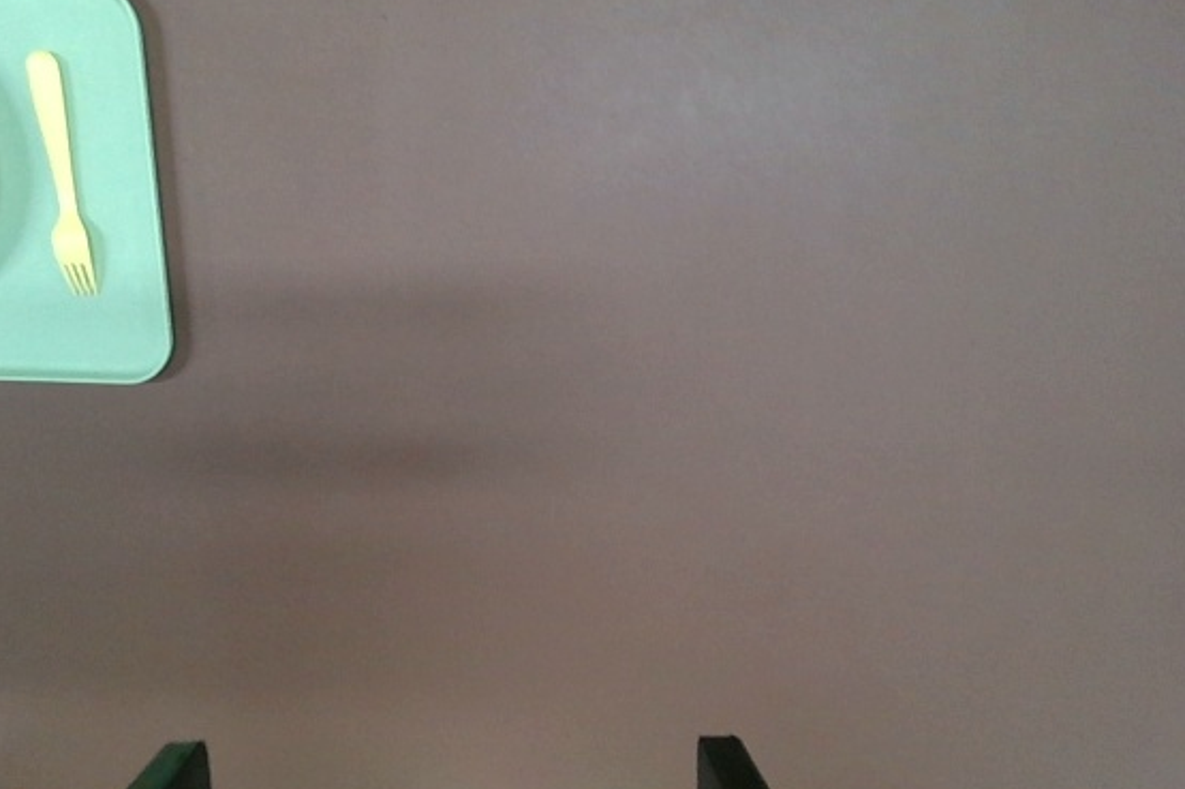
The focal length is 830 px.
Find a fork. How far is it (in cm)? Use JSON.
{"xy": [41, 65], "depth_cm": 53.4}
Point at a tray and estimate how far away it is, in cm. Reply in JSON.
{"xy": [3, 317], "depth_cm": 59.4}
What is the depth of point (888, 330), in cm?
55.9
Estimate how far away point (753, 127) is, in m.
0.53
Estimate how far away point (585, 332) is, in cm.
57.4
